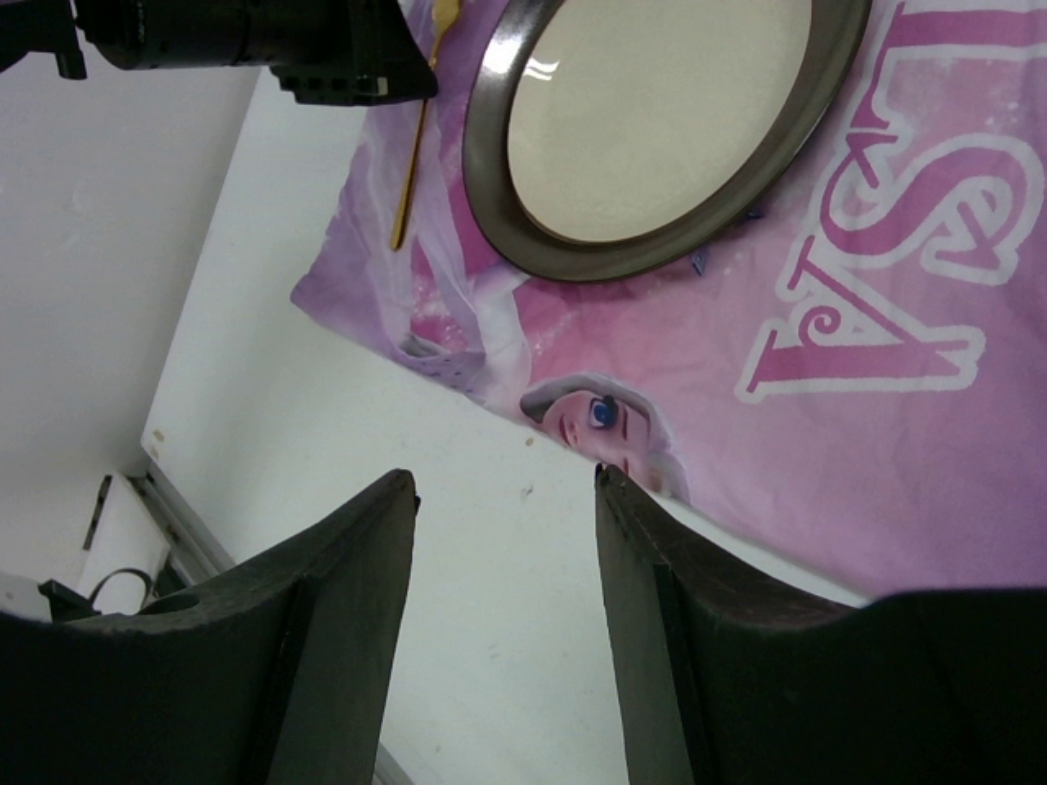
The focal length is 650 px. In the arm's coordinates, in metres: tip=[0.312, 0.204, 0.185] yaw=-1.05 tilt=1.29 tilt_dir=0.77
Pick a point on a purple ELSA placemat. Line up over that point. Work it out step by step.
Purple ELSA placemat: at (838, 391)
Going straight down, the gripper lands at: (748, 533)
Gap right in the picture ≈ 0.041 m
Gap up in the picture ≈ 0.050 m
Picture right, in the arm's axes = (cos(yaw), sin(yaw)) = (cos(-1.05), sin(-1.05)) = (0.498, -0.867)
Picture up, in the arm's axes = (-sin(yaw), cos(yaw)) = (0.867, 0.498)
Move = gap right · picture right + gap up · picture up = 0.041 · (0.498, -0.867) + 0.050 · (0.867, 0.498) = (0.064, -0.011) m
Goal = tip + move = (0.312, 0.204) + (0.064, -0.011) = (0.376, 0.193) m
Distance to move = √(0.064² + (-0.011)²) = 0.065 m
Already lined up (within 0.02 m)? 0.065 ≥ 0.02, so no
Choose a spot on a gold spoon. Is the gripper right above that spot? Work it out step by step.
Gold spoon: at (445, 25)
Going straight down, the gripper lands at: (748, 533)
Gap right in the picture ≈ -0.161 m
Gap up in the picture ≈ 0.359 m
Picture right, in the arm's axes = (cos(yaw), sin(yaw)) = (cos(-1.05), sin(-1.05)) = (0.498, -0.867)
Picture up, in the arm's axes = (-sin(yaw), cos(yaw)) = (0.867, 0.498)
Move = gap right · picture right + gap up · picture up = -0.161 · (0.498, -0.867) + 0.359 · (0.867, 0.498) = (0.231, 0.318) m
Goal = tip + move = (0.312, 0.204) + (0.231, 0.318) = (0.543, 0.522) m
Distance to move = √(0.231² + 0.318²) = 0.393 m
Lined up (within 0.02 m)? 0.393 ≥ 0.02, so no
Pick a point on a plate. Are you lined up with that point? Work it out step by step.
Plate: at (630, 126)
Going straight down, the gripper lands at: (748, 533)
Gap right in the picture ≈ -0.032 m
Gap up in the picture ≈ 0.207 m
Picture right, in the arm's axes = (cos(yaw), sin(yaw)) = (cos(-1.05), sin(-1.05)) = (0.498, -0.867)
Picture up, in the arm's axes = (-sin(yaw), cos(yaw)) = (0.867, 0.498)
Move = gap right · picture right + gap up · picture up = -0.032 · (0.498, -0.867) + 0.207 · (0.867, 0.498) = (0.164, 0.131) m
Goal = tip + move = (0.312, 0.204) + (0.164, 0.131) = (0.476, 0.335) m
Distance to move = √(0.164² + 0.131²) = 0.210 m
Lined up (within 0.02 m)? 0.210 ≥ 0.02, so no
